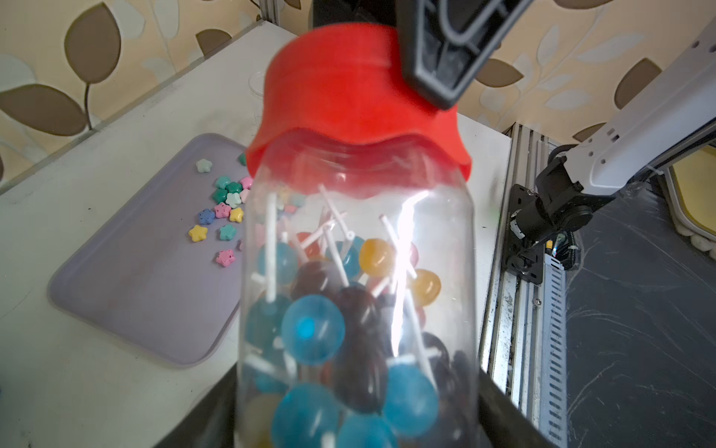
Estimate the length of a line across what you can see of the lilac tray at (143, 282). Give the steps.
True span: about 31.8 cm
Edge pixels: (122, 338), (223, 137)
Span in pixels = sqrt((223 - 122)^2 + (338 - 137)^2) = 225 px
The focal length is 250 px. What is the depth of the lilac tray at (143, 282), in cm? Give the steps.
Depth = focal length * true span / span in pixels = 250 * 31.8 / 225 = 35.3 cm
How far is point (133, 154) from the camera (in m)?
0.415
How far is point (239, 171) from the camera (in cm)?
43.0
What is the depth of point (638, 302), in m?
0.446
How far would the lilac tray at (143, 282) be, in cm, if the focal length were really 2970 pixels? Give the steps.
Depth = focal length * true span / span in pixels = 2970 * 31.8 / 225 = 419.8 cm
